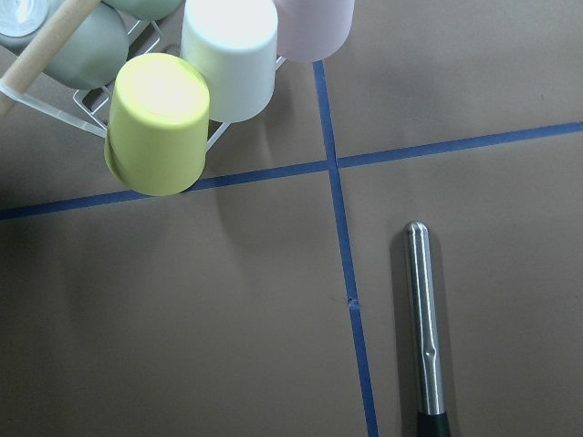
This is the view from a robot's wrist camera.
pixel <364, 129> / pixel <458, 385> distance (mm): 257
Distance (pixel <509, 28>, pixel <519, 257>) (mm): 217
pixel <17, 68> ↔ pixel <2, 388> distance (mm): 328
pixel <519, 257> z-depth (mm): 397
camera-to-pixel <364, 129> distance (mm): 405
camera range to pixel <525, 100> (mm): 400
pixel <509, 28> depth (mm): 402
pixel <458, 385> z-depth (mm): 397
